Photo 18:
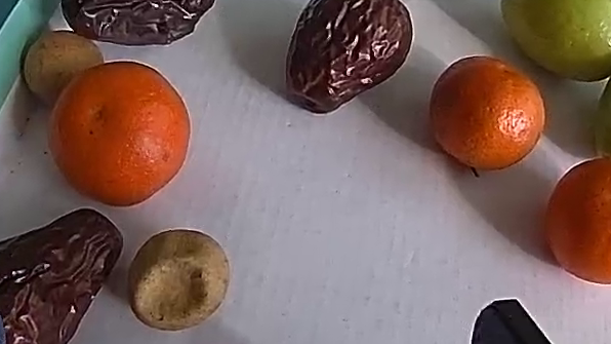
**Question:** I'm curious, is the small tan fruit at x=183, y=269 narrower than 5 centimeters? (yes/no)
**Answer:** yes

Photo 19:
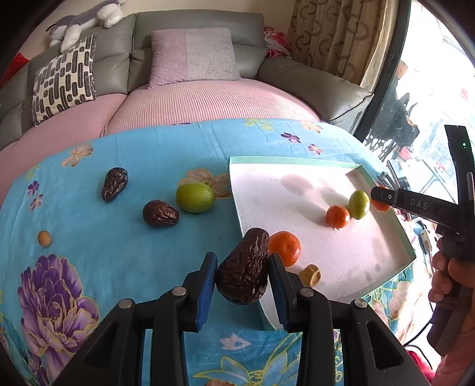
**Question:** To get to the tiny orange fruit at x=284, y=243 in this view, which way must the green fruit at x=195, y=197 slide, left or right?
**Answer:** right

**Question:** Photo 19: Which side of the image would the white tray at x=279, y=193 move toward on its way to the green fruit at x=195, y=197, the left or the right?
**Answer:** left

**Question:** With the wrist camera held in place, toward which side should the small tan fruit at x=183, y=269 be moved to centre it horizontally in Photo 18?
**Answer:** right

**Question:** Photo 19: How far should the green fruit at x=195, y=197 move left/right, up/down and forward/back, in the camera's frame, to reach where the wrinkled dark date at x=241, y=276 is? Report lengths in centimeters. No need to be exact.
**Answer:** 6 centimeters right, 6 centimeters down and 11 centimeters back

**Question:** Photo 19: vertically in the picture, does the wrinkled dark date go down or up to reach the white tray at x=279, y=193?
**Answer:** up

